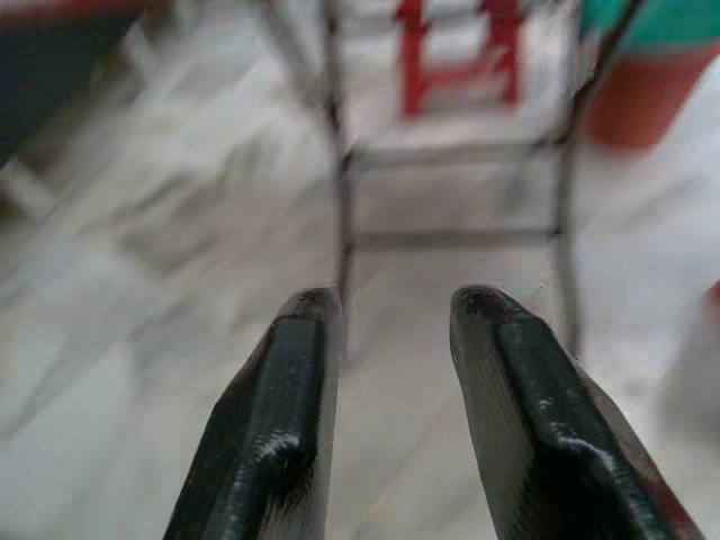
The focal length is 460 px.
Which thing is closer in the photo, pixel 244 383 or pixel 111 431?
pixel 244 383

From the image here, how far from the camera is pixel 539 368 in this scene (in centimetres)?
6.5

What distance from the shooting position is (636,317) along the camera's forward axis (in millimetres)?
844

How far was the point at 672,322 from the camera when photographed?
2.734 feet

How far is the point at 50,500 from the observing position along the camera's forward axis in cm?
83.6

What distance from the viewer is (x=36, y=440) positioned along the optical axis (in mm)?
895

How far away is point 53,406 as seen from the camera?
92.7cm

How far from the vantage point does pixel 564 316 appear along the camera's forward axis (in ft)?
2.82

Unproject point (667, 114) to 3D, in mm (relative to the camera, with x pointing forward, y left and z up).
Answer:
(959, -634, 333)

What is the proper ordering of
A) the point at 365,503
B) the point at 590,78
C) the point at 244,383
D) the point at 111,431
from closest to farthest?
the point at 244,383 < the point at 590,78 < the point at 365,503 < the point at 111,431

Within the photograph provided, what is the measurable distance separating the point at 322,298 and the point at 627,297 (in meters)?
0.93

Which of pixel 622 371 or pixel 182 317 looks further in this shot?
pixel 182 317

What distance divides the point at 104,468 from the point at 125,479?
0.05 metres

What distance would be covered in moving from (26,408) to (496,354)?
115.2cm

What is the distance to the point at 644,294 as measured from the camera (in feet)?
2.83

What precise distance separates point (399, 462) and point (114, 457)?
1.757 ft

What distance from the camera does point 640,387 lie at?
787 millimetres

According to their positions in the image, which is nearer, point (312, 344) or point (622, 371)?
point (312, 344)

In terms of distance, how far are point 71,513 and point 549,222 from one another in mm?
1073

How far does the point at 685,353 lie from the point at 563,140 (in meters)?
0.44

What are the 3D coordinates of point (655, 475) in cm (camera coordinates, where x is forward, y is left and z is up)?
(5.9, -3.7, -2.6)

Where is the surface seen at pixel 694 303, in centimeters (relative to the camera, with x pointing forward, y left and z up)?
(84.5, -60.7, -5.6)

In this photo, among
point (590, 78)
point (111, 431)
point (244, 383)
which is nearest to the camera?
point (244, 383)
